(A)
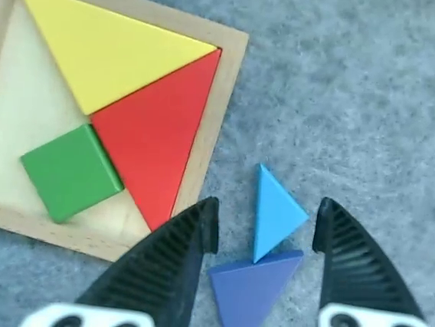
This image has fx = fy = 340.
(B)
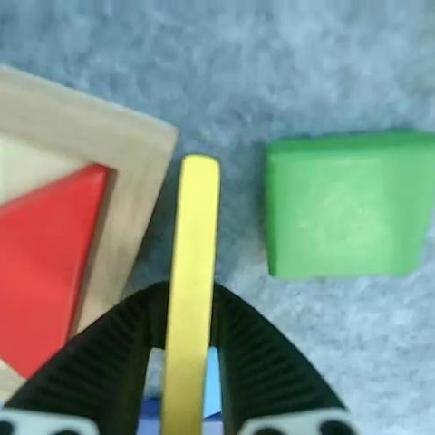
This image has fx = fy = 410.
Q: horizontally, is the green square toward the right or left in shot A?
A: left
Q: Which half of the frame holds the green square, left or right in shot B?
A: right
